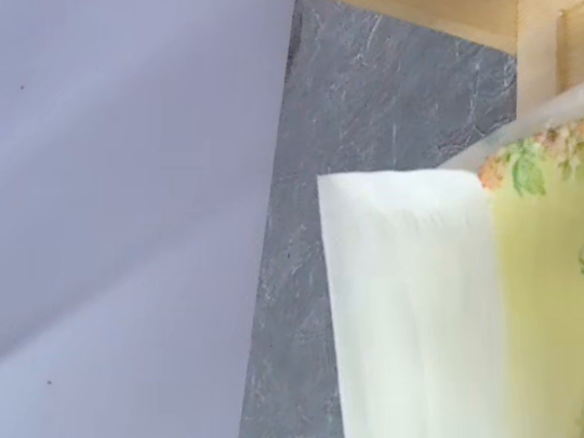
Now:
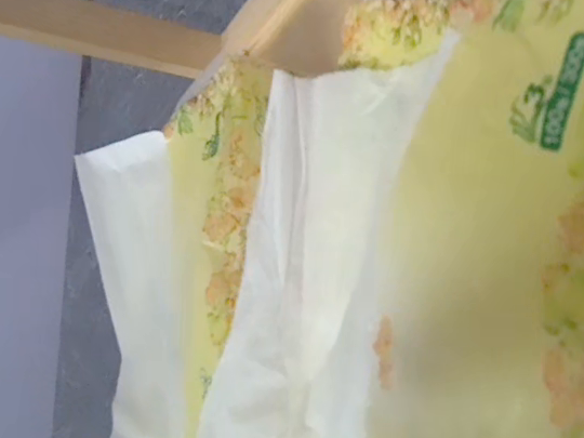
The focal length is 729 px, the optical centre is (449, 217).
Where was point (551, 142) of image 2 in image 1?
moved
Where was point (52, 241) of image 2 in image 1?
[249, 230]
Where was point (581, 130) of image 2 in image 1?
moved
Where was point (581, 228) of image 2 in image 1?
moved
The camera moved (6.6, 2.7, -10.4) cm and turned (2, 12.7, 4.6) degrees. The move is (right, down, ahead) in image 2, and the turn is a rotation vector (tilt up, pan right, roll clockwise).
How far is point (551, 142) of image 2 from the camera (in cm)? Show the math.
Same point in image 1: it moved, so can't triangulate
Depth ≈ 11.4 cm
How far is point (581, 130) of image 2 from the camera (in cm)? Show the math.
Same point in image 1: it moved, so can't triangulate
Depth ≈ 11.1 cm
